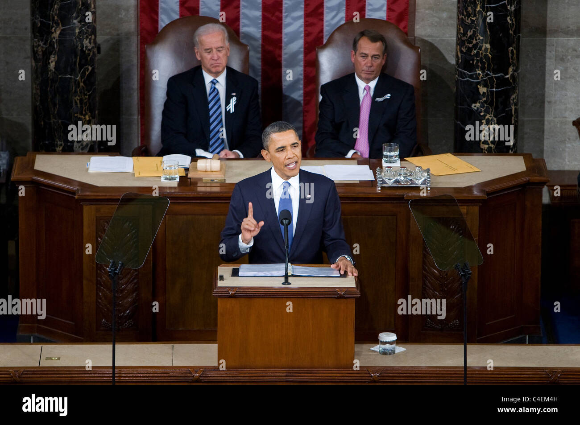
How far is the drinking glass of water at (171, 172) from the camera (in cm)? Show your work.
Opposite edges: (169, 160), (169, 181)
Real size across the view ≈ 11.7 cm
Size in pixels = 181 − 160 = 21 px
Focal length ≈ 1760 px
Depth = focal length × real size ÷ size in pixels = 1760 × 11.7 ÷ 21 = 980.6 cm
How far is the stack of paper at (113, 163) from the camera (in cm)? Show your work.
Opposite edges: (88, 164), (133, 164)
Real size across the view ≈ 25.7 cm
Size in pixels = 133 − 88 = 45 px
Depth = focal length × real size ÷ size in pixels = 1760 × 25.7 ÷ 45 = 1005.2 cm
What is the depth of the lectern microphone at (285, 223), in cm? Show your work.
Opposite edges: (285, 209), (285, 285)
Real size across the view ≈ 26.5 cm
Size in pixels = 285 − 209 = 76 px
Depth = focal length × real size ÷ size in pixels = 1760 × 26.5 ÷ 76 = 613.7 cm
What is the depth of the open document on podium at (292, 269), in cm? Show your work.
Opposite edges: (238, 270), (339, 271)
Real size across the view ≈ 37.3 cm
Size in pixels = √((339 − 238)² + (271 − 270)²) = 101 px
Depth = focal length × real size ÷ size in pixels = 1760 × 37.3 ÷ 101 = 650.0 cm
